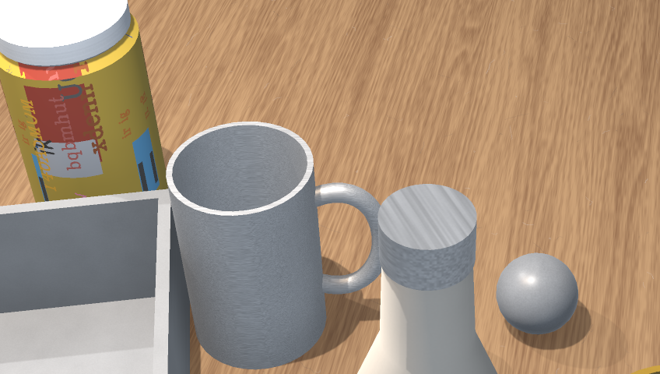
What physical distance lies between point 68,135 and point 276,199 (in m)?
0.116

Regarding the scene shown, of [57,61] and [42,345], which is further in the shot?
[42,345]

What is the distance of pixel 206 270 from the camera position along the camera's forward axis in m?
0.573

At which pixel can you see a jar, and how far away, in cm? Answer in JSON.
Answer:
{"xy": [79, 98], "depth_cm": 60.2}

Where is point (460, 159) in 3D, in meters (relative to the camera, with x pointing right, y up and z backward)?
(0.083, 0.018, -0.736)

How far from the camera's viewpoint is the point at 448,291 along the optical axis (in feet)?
1.163

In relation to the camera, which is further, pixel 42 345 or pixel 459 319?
pixel 42 345

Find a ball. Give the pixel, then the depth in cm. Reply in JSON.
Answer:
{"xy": [537, 294], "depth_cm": 59.2}

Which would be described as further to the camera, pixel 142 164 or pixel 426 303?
pixel 142 164

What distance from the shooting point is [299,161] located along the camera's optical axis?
0.591 m

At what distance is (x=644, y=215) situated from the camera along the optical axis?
0.687 meters

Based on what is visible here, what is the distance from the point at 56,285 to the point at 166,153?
0.481 ft

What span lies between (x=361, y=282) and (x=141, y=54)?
170 millimetres

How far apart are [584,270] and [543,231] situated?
38 mm

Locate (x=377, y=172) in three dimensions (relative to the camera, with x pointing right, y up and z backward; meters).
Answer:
(0.030, 0.009, -0.731)

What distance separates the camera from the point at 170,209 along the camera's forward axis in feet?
1.973

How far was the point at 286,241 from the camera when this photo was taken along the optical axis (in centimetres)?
56.3

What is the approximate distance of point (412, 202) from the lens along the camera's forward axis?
357 mm

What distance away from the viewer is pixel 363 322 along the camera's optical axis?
0.634 metres
